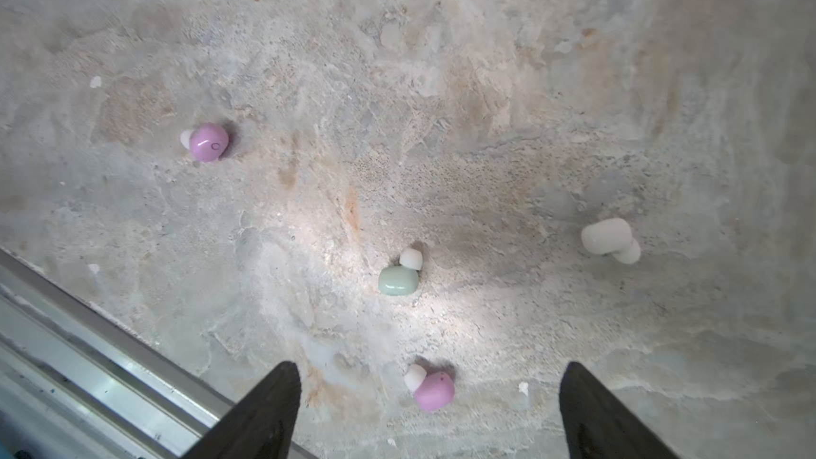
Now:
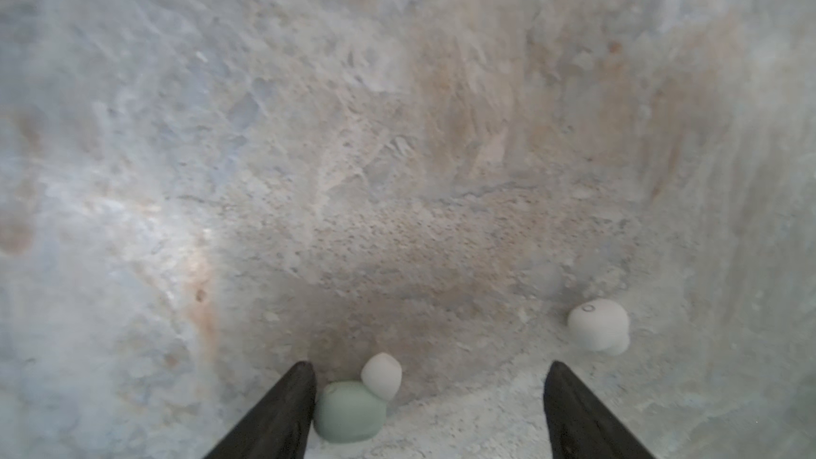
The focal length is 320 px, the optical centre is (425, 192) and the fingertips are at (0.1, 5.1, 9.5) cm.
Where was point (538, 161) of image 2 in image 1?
[537, 119]
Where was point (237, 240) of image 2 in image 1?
[366, 181]
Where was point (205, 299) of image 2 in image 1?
[353, 211]
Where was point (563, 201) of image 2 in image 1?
[563, 145]
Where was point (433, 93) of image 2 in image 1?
[458, 91]
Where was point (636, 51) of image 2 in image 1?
[610, 29]
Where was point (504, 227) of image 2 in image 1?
[518, 167]
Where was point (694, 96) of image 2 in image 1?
[683, 47]
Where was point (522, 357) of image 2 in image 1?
[548, 264]
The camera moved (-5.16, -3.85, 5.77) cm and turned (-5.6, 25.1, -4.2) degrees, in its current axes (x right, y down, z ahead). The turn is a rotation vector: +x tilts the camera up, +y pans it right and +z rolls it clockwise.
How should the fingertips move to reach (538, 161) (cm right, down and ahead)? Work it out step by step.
Same point in image 1: (537, 119)
Lens distortion: small
Without the rotation = (537, 119) rotated by (5.6, -25.1, 4.2) degrees = (399, 93)
Disparity in x = 399 − 538 = -139 px
Pixels from centre = 399 − 425 = -26 px
Depth = (focal length × move right − pixels from centre × move ahead) ÷ disparity = (320 × (-5.16) − (-26) × 5.77) ÷ (-139) = (-1651.2 − (-150.02)) ÷ (-139) = -1501.18 ÷ (-139) = 10.8 cm
Right of the camera = (x − centre x) × depth ÷ focal length = (538 − 425) × 10.8 ÷ 320 = 3.8 cm
Down from the camera = (y − centre y) × depth ÷ focal length = (161 − 192) × 10.8 ÷ 320 = -1.0 cm
From the fingertips = (right, down, depth) − fingertips = (3.8, -1.0, 10.8) − (0.1, 5.1, 9.5) = (3.7, -6.1, 1.3) cm
Is that point where the fingertips would close? no
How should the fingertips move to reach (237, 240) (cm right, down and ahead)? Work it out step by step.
Same point in image 1: (366, 181)
Lens distortion: small
Without the rotation = (366, 181) rotated by (5.6, -25.1, 4.2) degrees = (197, 132)
Disparity in y = 132 − 240 = -108 px
Pixels from centre = 132 − 192 = -60 px
Depth = (focal length × move down − pixels from centre × move ahead) ÷ disparity = (320 × (-3.85) − (-60) × 5.77) ÷ (-108) = (-1232 − (-346.2)) ÷ (-108) = -885.8 ÷ (-108) = 8.2 cm
Right of the camera = (x − centre x) × depth ÷ focal length = (237 − 425) × 8.2 ÷ 320 = -4.8 cm
Down from the camera = (y − centre y) × depth ÷ focal length = (240 − 192) × 8.2 ÷ 320 = 1.2 cm
From the fingertips = (right, down, depth) − fingertips = (-4.8, 1.2, 8.2) − (0.1, 5.1, 9.5) = (-4.9, -3.9, -1.3) cm
Is that point where the fingertips would close? no
